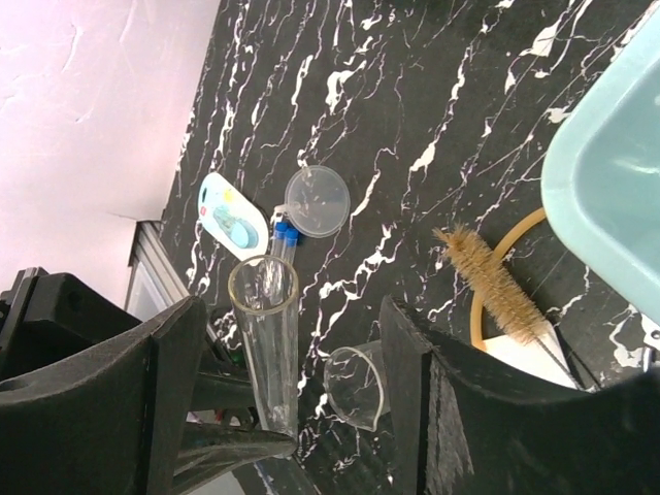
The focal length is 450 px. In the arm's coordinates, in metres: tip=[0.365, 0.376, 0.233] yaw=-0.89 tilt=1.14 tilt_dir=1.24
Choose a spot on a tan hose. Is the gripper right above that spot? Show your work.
Tan hose: at (477, 314)
Spot straight below the gripper: (544, 278)
Offset right in the picture ≈ -0.043 m
Offset up in the picture ≈ -0.027 m
Picture right, in the arm's axes = (cos(yaw), sin(yaw)) = (cos(-0.89), sin(-0.89)) = (0.629, -0.777)
Picture up, in the arm's axes = (-sin(yaw), cos(yaw)) = (0.777, 0.629)
Move = offset right × picture right + offset up × picture up = -0.043 × (0.629, -0.777) + (-0.027) × (0.777, 0.629) = (-0.048, 0.016) m
Target = tip + move = (0.365, 0.376) + (-0.048, 0.016) = (0.317, 0.392) m
Distance to move = √((-0.048)² + 0.016²) = 0.051 m
Lined up (within 0.02 m)? 0.051 ≥ 0.02, so no
